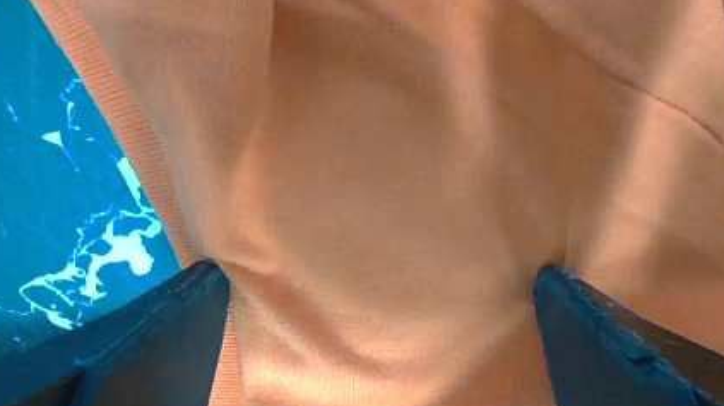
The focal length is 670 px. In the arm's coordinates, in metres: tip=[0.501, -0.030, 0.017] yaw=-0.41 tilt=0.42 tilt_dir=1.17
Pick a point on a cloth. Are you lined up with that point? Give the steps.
Cloth: pixel (415, 38)
Spot straight below the gripper: (380, 277)
Gap right in the image: about 0.005 m
Gap up in the image: about 0.056 m
Image right, in the arm's axes = (cos(yaw), sin(yaw)) = (cos(-0.41), sin(-0.41)) = (0.917, -0.399)
Image up, in the arm's axes = (-sin(yaw), cos(yaw)) = (0.399, 0.917)
Move = gap right * image right + gap up * image up = 0.005 * (0.917, -0.399) + 0.056 * (0.399, 0.917) = (0.027, 0.049) m
New position = tip + move = (0.501, -0.030) + (0.027, 0.049) = (0.528, 0.019) m
Distance to move = sqrt(0.027^2 + 0.049^2) = 0.056 m
Lined up (within 0.02 m)? 0.056 >= 0.02, so no
